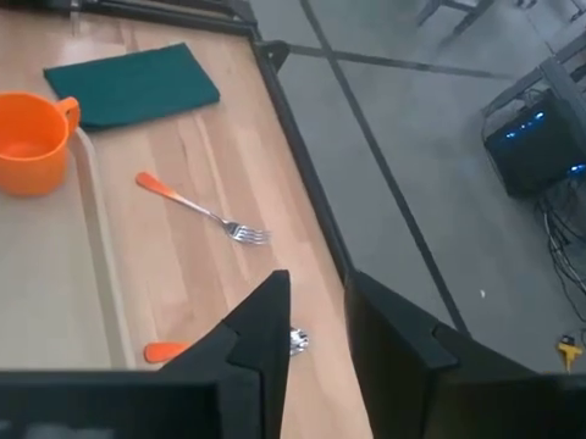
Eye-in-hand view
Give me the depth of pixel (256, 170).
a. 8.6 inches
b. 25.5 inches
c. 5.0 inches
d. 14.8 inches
b. 25.5 inches
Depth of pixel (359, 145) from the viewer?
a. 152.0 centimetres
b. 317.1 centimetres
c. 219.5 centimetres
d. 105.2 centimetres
c. 219.5 centimetres
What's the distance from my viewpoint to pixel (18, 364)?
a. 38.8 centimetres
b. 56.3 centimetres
a. 38.8 centimetres
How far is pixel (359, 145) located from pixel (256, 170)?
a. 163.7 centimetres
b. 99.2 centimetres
a. 163.7 centimetres
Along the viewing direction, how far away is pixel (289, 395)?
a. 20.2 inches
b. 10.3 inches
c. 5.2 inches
a. 20.2 inches
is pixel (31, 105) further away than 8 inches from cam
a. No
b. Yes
b. Yes
